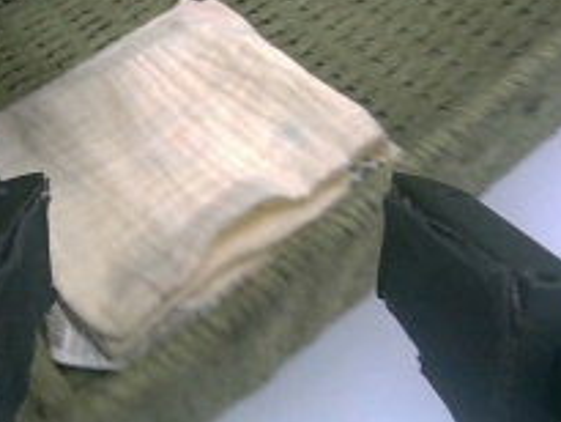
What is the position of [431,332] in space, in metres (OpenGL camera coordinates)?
(0.021, -0.017, -0.092)

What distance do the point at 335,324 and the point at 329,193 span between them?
52mm

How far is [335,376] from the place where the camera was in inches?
9.27

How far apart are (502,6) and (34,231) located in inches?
12.14

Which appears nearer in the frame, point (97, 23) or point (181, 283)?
point (181, 283)

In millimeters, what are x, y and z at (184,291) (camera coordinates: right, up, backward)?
(-36, -30, -220)

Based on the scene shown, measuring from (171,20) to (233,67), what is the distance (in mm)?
47

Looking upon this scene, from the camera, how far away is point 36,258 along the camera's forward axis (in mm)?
87

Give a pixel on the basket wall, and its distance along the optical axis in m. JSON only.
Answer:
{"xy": [244, 305], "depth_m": 0.137}

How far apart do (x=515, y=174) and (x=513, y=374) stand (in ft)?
0.73

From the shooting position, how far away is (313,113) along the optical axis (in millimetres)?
249

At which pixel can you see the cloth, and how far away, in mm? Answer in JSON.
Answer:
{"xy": [190, 157], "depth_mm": 252}

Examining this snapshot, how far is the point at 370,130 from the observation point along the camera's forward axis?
0.24 m

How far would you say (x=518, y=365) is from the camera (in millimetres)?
78

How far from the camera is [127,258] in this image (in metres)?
0.23

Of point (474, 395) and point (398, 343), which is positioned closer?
point (474, 395)

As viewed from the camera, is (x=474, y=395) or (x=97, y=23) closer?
(x=474, y=395)

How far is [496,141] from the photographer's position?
0.20 meters

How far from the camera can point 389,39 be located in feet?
1.03
